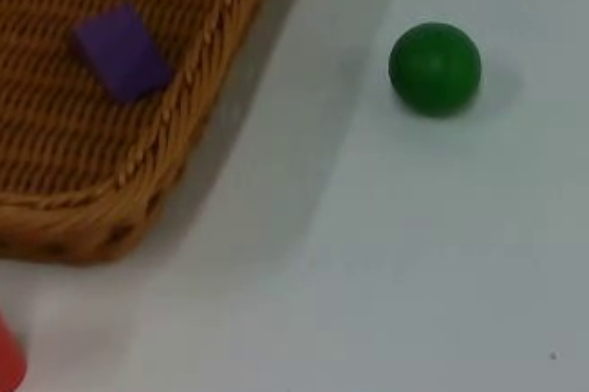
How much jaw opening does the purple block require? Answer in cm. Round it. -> 3 centimetres or so.
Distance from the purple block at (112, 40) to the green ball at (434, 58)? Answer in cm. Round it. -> Somewhere around 15 centimetres.
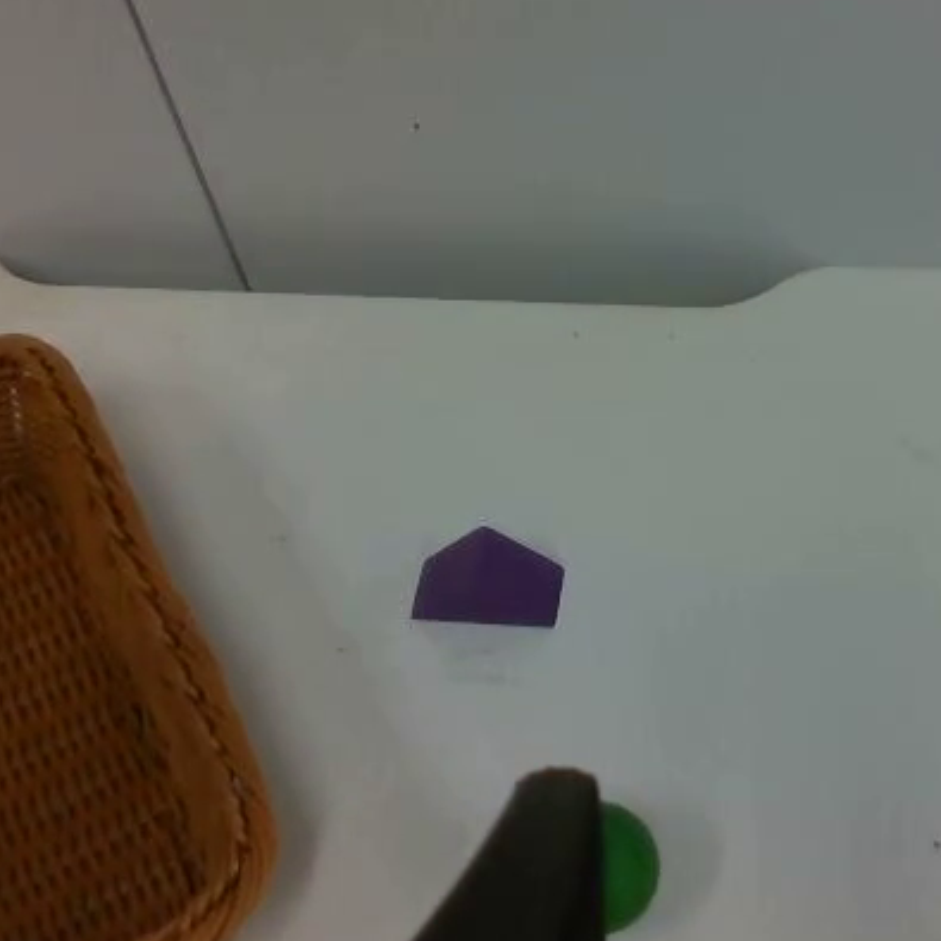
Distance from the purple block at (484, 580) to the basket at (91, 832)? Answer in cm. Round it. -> Somewhere around 17 centimetres.
